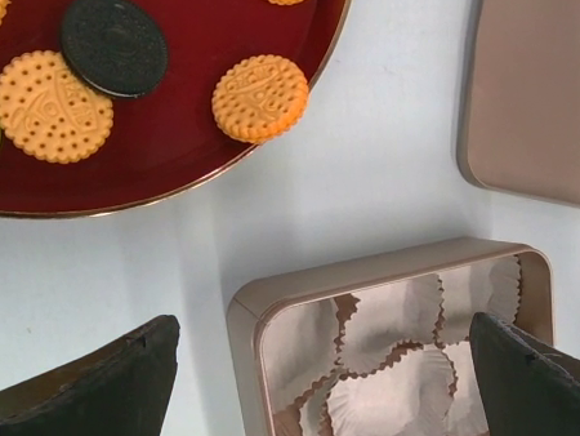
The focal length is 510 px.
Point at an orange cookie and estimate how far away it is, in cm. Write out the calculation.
Location: (48, 112)
Endpoints: (17, 146), (78, 79)
Size in pixels = sqrt((78 - 17)^2 + (146 - 79)^2) = 91 px
Actual size ≈ 4.0 cm
Distance = focal length * actual size / size in pixels = 510 * 4.0 / 91 = 22.4 cm
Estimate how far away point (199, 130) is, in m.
0.260
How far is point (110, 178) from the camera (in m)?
0.243
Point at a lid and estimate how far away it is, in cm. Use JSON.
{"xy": [578, 30], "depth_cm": 36.3}
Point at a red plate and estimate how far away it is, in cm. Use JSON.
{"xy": [165, 146], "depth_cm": 25.4}
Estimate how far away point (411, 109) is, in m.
0.317
